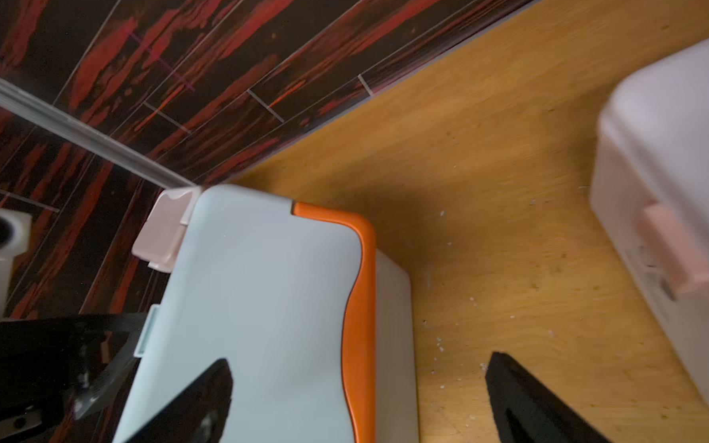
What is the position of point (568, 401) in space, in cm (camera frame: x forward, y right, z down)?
(24.1, 19.4, 15.2)

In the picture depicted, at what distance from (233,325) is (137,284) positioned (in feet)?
2.522

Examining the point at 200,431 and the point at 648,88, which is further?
the point at 648,88

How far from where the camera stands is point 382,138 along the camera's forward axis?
1.676ft

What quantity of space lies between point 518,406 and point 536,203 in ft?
0.978

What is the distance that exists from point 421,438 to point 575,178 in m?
0.323

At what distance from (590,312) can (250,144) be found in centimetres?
76.4

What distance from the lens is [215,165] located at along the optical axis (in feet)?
2.694

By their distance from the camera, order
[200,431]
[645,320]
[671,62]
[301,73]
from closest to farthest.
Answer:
[200,431] → [671,62] → [645,320] → [301,73]

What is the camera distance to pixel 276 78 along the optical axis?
0.579 m

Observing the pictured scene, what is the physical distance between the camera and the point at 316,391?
162 mm

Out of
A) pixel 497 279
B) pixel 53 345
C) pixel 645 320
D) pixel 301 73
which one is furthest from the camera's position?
pixel 301 73

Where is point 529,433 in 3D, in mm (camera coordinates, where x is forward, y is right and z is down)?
(79, 52, 58)

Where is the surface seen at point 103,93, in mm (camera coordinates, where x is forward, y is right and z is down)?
(608, -572, -272)

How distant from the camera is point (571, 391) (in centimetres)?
24.3

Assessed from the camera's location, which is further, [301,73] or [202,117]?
[202,117]

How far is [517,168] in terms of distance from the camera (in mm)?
346

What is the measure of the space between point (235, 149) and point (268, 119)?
16.1cm

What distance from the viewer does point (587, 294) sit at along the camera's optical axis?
0.262m

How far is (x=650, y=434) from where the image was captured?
8.26 inches

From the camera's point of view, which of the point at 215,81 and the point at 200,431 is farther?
the point at 215,81

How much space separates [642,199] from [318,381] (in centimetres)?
24.6

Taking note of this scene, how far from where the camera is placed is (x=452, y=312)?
323 mm
